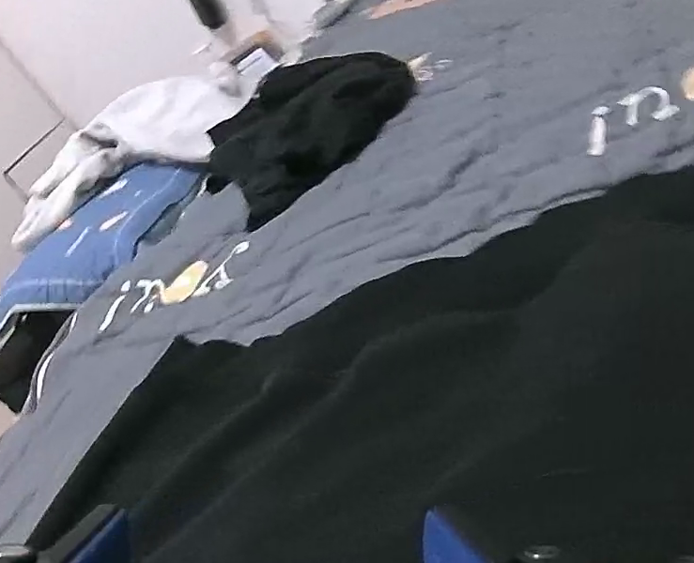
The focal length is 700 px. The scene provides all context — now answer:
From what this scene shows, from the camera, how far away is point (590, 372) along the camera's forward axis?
27.5 centimetres

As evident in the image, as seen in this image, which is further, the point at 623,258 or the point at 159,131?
the point at 159,131

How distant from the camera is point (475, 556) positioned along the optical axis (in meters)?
0.101

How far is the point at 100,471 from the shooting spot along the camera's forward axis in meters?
0.419

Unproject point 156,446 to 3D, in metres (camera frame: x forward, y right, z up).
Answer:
(0.429, -0.122, -0.105)

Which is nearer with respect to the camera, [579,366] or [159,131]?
[579,366]

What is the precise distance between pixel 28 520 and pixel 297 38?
68.14 inches

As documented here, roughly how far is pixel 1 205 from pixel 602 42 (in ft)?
6.700

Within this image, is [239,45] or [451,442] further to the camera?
[239,45]

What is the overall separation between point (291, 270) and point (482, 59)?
0.371 m

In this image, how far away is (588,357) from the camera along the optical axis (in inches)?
11.15

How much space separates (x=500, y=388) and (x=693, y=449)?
10.4 cm

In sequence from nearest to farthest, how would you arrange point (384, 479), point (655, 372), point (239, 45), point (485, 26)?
1. point (655, 372)
2. point (384, 479)
3. point (485, 26)
4. point (239, 45)

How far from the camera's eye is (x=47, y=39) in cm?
224.3

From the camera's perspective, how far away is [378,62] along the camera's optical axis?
2.998 ft

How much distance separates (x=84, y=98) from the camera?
237.7 cm

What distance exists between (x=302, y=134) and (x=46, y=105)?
79.32 inches

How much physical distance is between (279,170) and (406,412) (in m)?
0.478

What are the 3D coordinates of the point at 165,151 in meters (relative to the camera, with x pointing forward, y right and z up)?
(1.170, -0.310, 0.230)

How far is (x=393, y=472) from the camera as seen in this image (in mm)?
298

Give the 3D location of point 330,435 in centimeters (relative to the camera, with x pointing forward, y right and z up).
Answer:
(34.2, -0.8, -7.7)

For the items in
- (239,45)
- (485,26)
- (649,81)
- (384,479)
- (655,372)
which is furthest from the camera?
(239,45)

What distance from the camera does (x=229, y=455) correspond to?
0.381 meters
